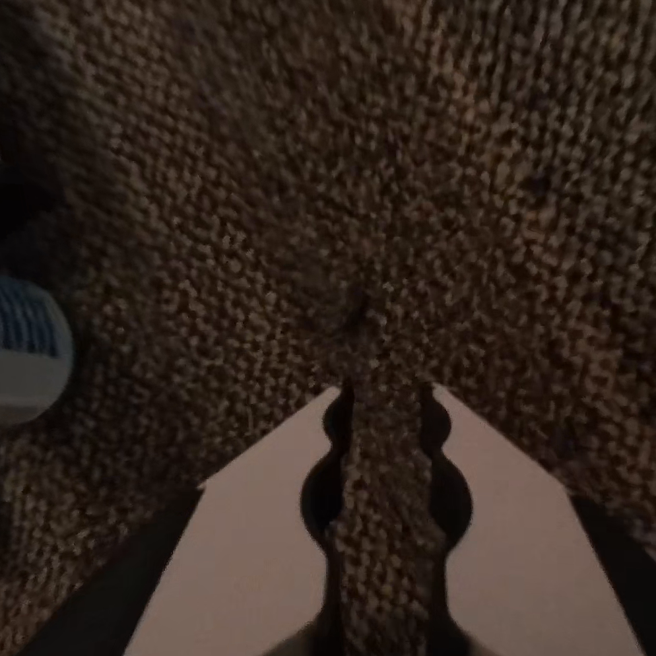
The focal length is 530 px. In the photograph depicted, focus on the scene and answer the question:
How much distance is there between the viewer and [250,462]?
0.10 meters

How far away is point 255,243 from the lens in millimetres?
248

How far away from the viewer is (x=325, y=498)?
0.10 metres

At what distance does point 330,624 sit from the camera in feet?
0.21

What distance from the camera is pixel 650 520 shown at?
0.18 meters

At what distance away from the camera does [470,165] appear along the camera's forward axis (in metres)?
0.23
